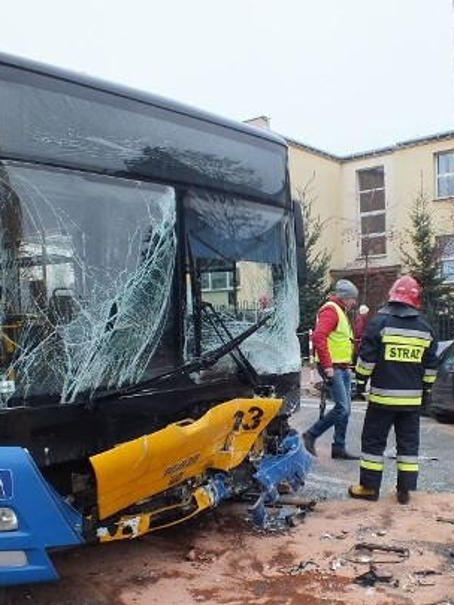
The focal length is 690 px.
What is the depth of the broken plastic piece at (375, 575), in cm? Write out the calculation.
Edges: (354, 580), (397, 579)
Actual size ~ 25.8 cm
Size in the image = sqrt((397 - 354)**2 + (580 - 579)**2) = 43 px
Distance from the camera = focal length * actual size / size in the image = 690 * 25.8 / 43 = 414.0 cm
